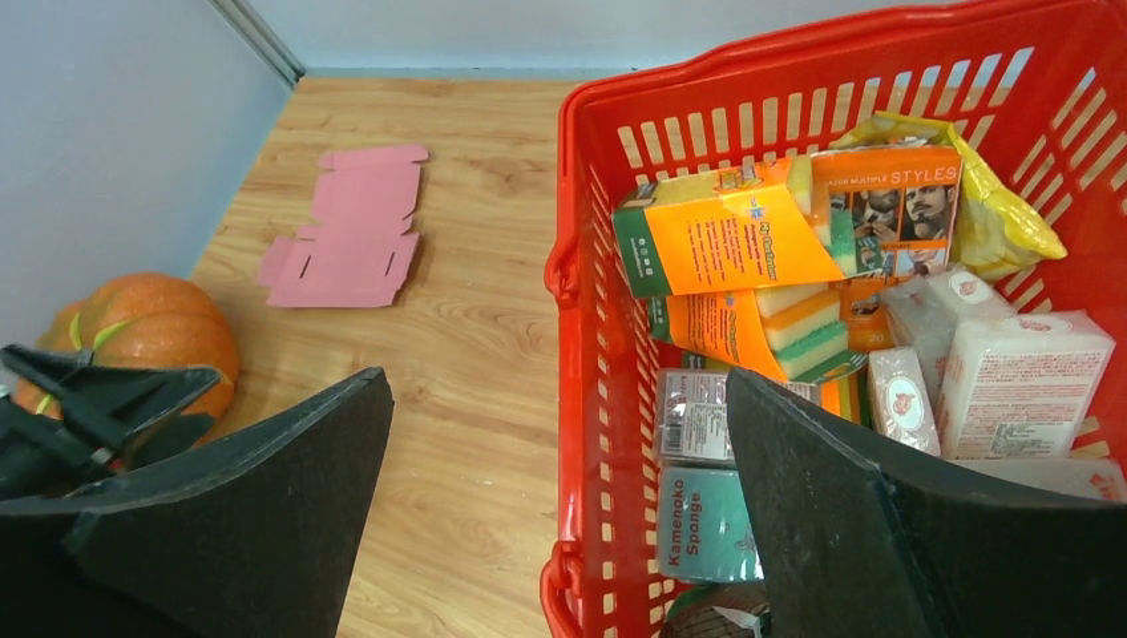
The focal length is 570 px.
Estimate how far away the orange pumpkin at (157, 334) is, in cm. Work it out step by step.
Actual size ≈ 17.6 cm
Opposite edges: (81, 300), (239, 370)
Size in the image = √((239 − 81)² + (370 − 300)²) = 173 px
Distance = focal length × actual size ÷ size in the image = 570 × 17.6 ÷ 173 = 58.0 cm
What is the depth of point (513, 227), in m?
0.651
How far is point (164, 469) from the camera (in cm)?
8.4
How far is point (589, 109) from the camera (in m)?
0.377
